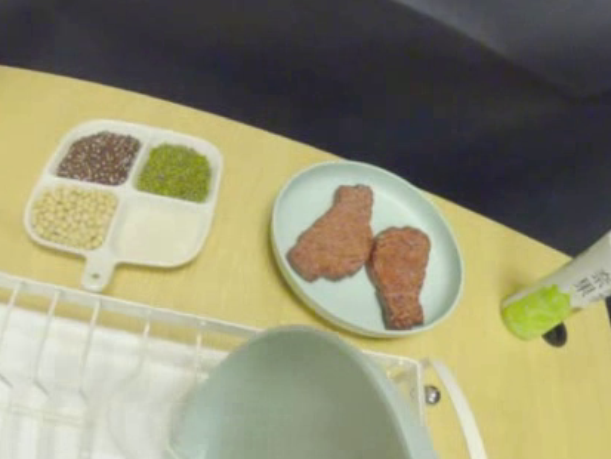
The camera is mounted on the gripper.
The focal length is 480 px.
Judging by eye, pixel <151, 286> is 38.2 cm from the camera.
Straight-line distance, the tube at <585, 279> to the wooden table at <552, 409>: 18.3 cm.
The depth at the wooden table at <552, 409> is 43.9 cm.
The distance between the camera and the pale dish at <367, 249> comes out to 47.4 cm.
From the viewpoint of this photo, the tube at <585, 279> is 39.7 cm away.
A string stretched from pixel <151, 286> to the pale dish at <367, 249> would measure 21.4 cm.
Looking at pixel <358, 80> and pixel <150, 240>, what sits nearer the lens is pixel <150, 240>.
